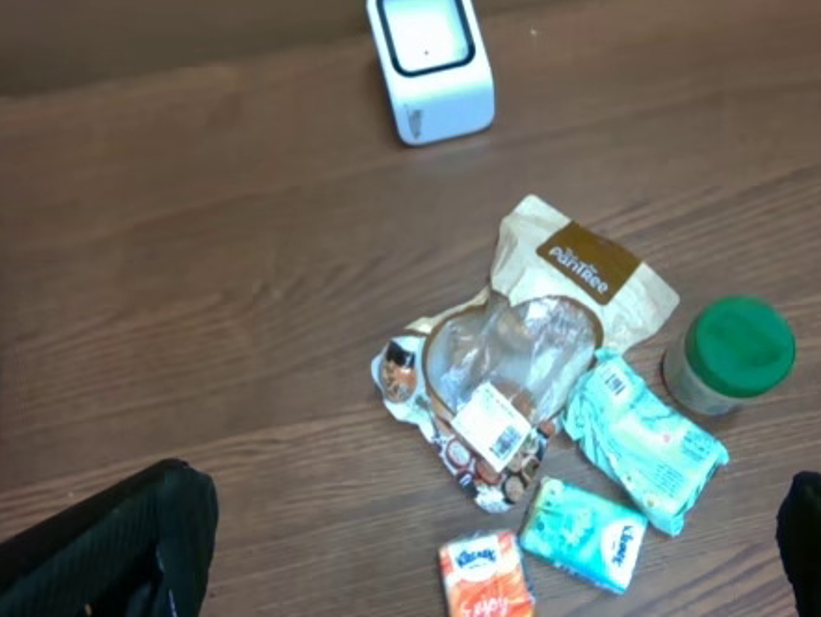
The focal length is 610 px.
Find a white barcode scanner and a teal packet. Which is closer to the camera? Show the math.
White barcode scanner: pixel (435, 62), depth ~ 51.0 cm
Teal packet: pixel (641, 441), depth ~ 42.7 cm
Comparison: 42.7 < 51.0
Closer to the camera: teal packet
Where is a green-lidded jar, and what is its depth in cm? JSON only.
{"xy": [732, 357], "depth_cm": 39.1}
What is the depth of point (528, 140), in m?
0.56
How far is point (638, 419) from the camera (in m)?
0.43
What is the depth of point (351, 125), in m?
0.57
